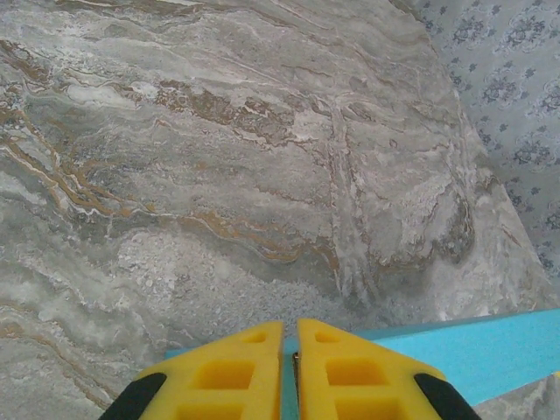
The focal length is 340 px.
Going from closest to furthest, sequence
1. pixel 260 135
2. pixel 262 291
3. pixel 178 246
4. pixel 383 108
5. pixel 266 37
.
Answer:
pixel 178 246
pixel 262 291
pixel 260 135
pixel 266 37
pixel 383 108

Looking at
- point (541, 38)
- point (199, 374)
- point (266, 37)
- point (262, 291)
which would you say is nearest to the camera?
point (199, 374)

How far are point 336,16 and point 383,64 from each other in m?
0.084

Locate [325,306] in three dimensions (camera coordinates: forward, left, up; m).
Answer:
(0.264, -0.032, -0.074)

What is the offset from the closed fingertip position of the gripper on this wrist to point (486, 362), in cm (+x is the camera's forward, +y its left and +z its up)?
(4.1, -7.8, -2.5)

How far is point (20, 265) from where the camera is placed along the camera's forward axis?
169 mm

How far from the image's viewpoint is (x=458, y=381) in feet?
0.399

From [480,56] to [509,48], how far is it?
42 mm

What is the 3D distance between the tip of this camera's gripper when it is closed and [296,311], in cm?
16.0

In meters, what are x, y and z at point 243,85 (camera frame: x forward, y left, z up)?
(0.292, 0.035, 0.107)

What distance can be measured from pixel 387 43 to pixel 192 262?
41.0 cm

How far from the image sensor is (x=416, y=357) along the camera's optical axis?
0.370 ft

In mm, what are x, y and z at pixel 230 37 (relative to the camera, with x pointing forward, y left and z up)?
(302, 47, 153)

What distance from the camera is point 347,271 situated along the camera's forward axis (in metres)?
0.288

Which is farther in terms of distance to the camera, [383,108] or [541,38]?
[541,38]

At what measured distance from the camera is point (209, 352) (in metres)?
0.071

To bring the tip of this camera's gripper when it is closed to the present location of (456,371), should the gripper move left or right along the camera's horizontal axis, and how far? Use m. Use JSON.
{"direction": "right", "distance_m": 0.061}

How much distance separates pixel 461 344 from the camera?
0.421 feet

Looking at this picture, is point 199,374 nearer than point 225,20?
Yes

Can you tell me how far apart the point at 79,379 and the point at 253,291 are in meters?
0.108

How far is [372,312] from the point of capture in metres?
0.288

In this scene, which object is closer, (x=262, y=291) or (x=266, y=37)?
(x=262, y=291)

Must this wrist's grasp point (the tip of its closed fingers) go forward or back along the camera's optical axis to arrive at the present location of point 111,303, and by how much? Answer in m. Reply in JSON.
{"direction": "forward", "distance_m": 0.093}

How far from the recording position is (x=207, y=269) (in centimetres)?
22.2

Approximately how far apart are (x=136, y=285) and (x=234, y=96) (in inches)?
6.59

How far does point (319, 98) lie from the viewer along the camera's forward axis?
1.125 ft

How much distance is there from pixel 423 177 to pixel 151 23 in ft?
1.040
